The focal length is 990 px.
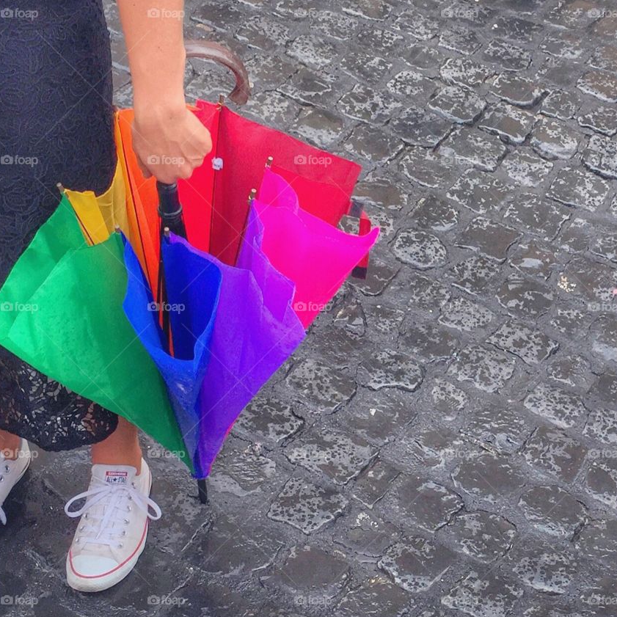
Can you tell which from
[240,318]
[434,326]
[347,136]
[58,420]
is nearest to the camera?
[240,318]

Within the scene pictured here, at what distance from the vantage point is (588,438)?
329 cm

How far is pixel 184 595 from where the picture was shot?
2812 millimetres

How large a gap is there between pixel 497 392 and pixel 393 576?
821 millimetres

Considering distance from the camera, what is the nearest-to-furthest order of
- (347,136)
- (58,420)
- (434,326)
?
1. (58,420)
2. (434,326)
3. (347,136)

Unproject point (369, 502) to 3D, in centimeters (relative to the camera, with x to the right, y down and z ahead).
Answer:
(19, 60, 307)

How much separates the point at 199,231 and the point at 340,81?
2.12 metres

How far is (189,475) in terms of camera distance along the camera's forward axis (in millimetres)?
3130

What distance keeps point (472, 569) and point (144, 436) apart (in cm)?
114

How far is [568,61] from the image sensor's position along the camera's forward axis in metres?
4.72

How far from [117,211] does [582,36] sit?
3.21m

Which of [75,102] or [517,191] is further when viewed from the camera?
[517,191]

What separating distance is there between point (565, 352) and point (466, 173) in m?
1.00

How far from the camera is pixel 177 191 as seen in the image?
2337mm

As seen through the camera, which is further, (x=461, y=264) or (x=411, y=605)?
(x=461, y=264)

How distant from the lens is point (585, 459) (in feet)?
10.6

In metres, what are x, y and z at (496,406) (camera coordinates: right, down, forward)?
(0.64, 0.33, 3.36)

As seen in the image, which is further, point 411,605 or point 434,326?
point 434,326

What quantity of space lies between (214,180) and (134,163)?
0.72 feet

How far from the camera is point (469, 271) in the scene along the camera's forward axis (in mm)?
3796

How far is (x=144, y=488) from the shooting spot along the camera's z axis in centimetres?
297

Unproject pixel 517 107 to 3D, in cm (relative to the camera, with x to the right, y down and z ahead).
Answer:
(95, -91, 448)

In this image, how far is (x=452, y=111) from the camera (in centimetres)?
444
